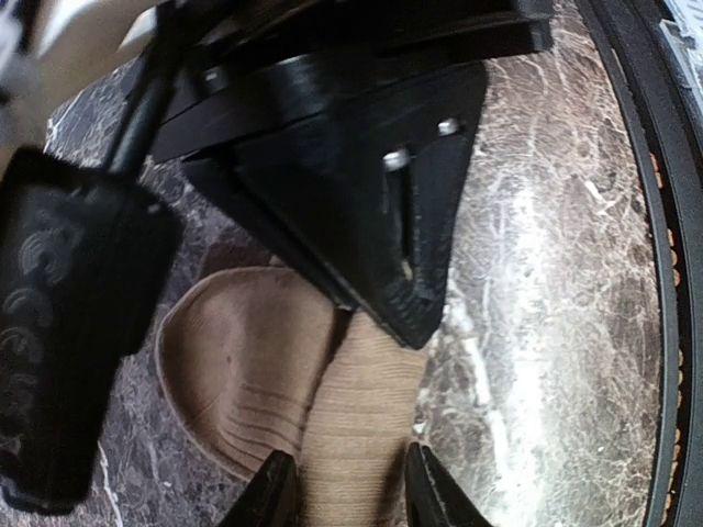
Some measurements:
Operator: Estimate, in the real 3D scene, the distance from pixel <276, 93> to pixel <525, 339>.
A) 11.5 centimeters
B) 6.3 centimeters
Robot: A) 11.5 centimeters
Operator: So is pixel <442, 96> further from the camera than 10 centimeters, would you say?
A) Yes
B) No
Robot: B) No
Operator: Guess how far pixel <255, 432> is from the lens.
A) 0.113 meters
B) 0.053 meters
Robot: A) 0.113 meters
